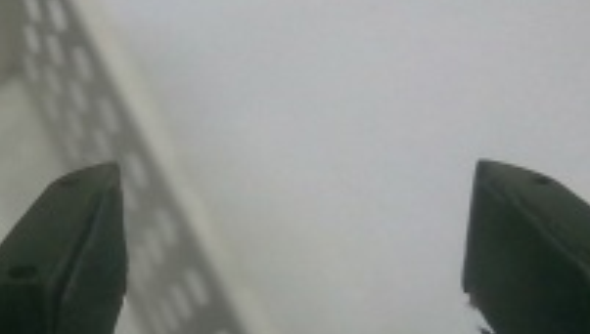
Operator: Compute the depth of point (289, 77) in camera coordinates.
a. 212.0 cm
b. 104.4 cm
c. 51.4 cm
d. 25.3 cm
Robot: d.
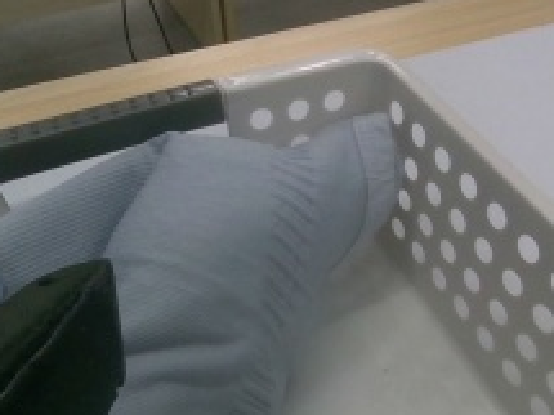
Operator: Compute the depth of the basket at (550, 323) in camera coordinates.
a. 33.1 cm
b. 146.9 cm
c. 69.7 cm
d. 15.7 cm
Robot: d.
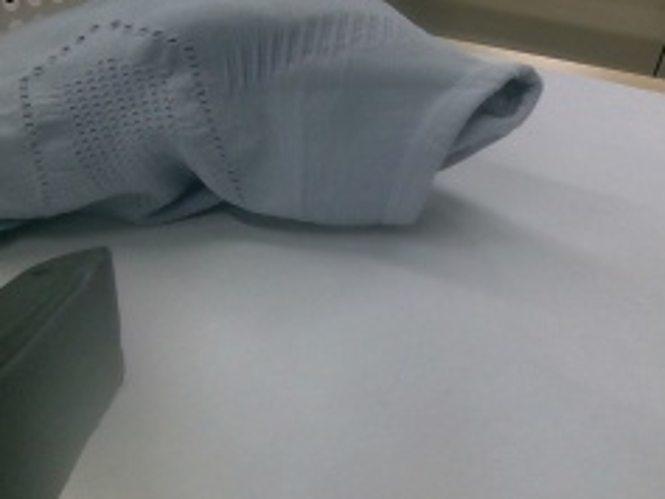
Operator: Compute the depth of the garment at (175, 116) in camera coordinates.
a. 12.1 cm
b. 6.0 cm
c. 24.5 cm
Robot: c.
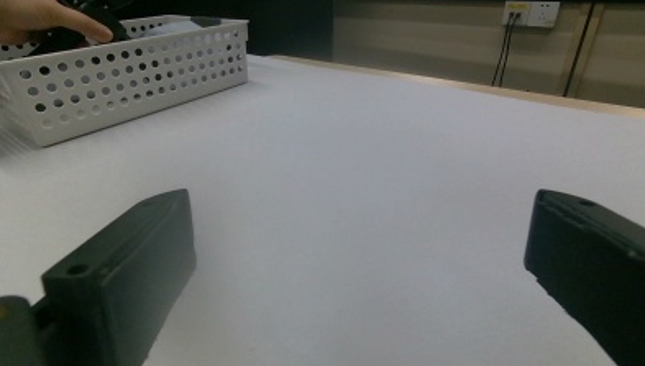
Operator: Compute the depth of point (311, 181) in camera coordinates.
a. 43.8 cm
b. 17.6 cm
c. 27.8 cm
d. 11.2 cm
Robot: c.
